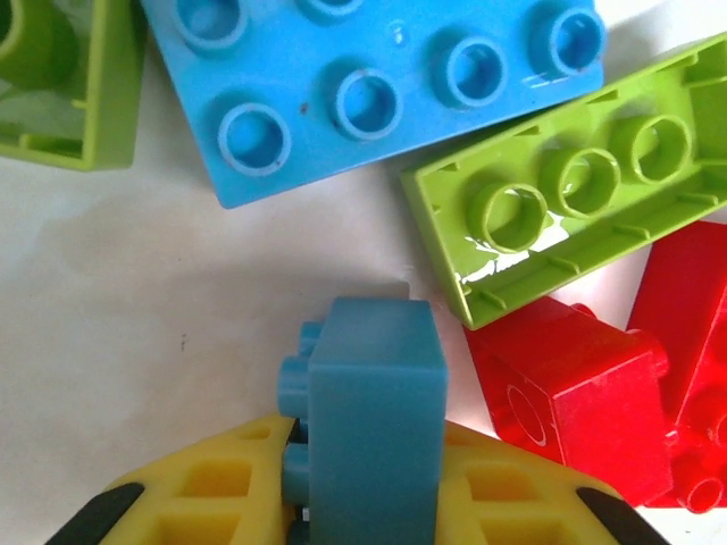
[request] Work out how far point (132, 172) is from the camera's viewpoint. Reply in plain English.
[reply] Close to 7.7 centimeters.
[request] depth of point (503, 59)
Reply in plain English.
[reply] Somewhere near 6.2 centimeters.
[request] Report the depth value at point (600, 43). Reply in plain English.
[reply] That's 6.4 centimeters.
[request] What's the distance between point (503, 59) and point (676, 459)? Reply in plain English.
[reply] It's about 9.2 centimeters.
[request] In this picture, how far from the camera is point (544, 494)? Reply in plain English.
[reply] It's about 6.2 centimeters away.
